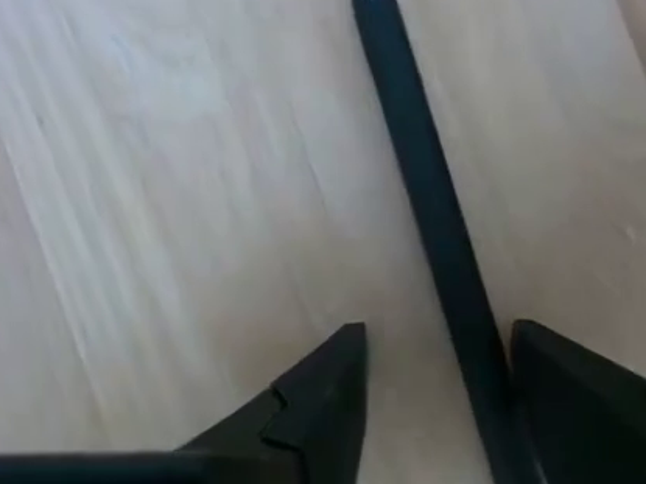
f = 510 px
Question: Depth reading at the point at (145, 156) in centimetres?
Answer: 10.0

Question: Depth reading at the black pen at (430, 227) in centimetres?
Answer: 9.7

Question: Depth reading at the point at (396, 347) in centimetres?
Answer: 9.8

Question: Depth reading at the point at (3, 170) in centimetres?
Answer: 10.1

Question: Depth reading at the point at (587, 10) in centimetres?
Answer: 9.9

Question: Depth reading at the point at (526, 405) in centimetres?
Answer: 9.0

